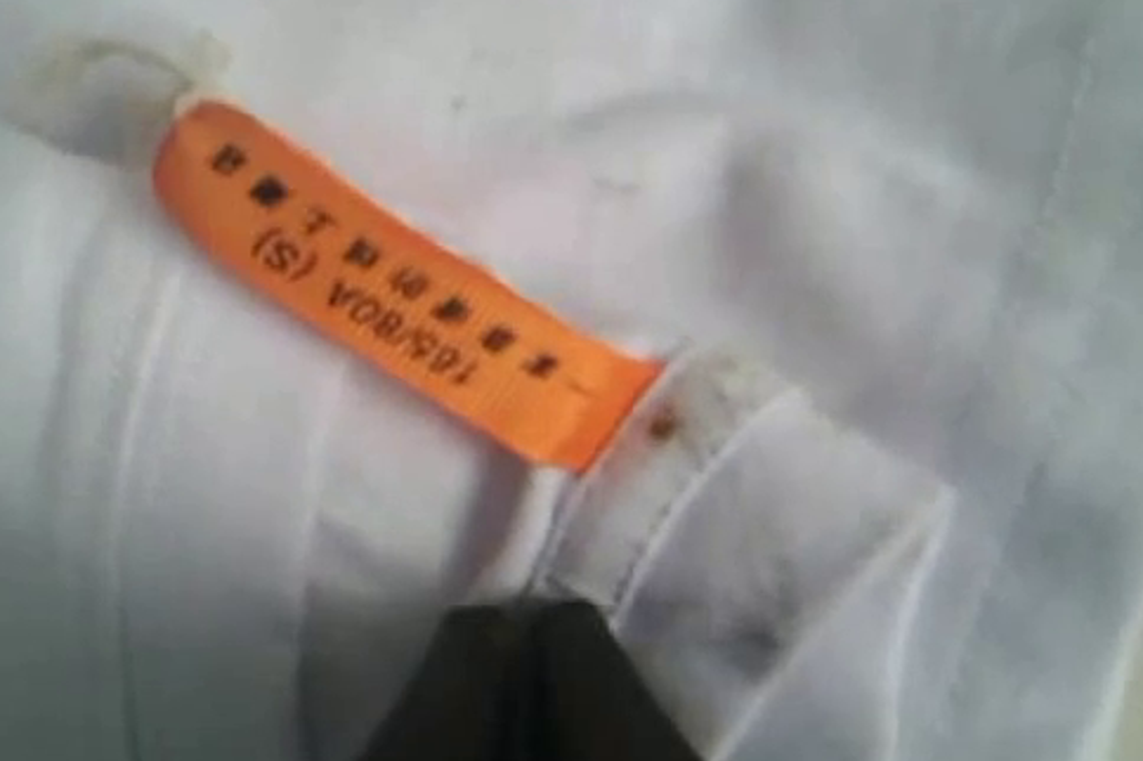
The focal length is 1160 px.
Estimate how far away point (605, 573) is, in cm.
11.8
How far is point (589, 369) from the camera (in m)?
0.115
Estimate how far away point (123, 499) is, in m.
0.114
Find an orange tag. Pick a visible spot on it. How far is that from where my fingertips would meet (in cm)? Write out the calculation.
Where the fingertips would meet: at (530, 700), depth ≈ 12.0 cm
Orange tag: at (405, 287), depth ≈ 11.1 cm
Ahead = object depth − fingertip depth = 11.1 − 12.0 = -0.9 cm
Right of the fingertips ≈ -1.2 cm
Down from the fingertips ≈ -4.2 cm
Straight-line distance = √(ahead² + right² + down²) = √((-0.9)² + (-1.2)² + (-4.2)²) = 4.5 cm
